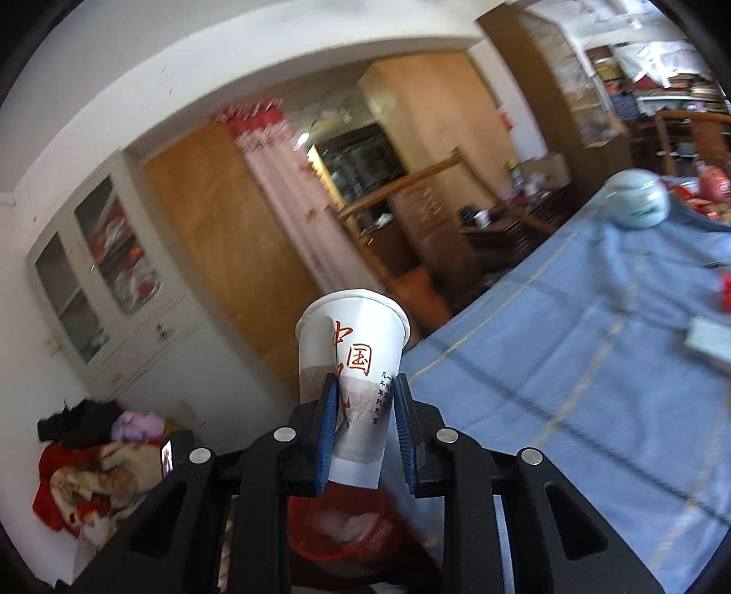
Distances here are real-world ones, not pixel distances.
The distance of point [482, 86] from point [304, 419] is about 2.78 m.
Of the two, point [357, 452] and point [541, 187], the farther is point [541, 187].
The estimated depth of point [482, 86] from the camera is 1.71 m.
